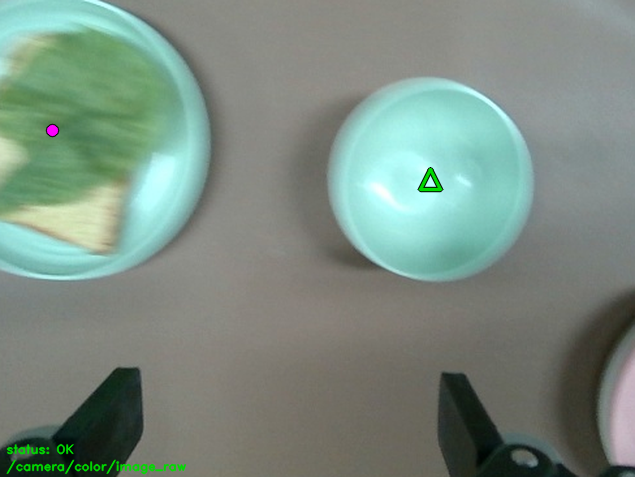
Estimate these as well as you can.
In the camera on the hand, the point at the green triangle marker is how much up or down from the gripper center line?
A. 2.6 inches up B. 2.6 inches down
A
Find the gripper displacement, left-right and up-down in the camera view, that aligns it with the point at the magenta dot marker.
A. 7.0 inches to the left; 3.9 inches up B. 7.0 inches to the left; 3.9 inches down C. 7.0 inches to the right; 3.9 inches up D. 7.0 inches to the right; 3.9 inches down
A
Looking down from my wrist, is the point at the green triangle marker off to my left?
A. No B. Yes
A
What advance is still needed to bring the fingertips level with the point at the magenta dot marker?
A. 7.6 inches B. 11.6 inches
A
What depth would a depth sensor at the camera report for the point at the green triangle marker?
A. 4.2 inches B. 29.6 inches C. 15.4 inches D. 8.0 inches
C
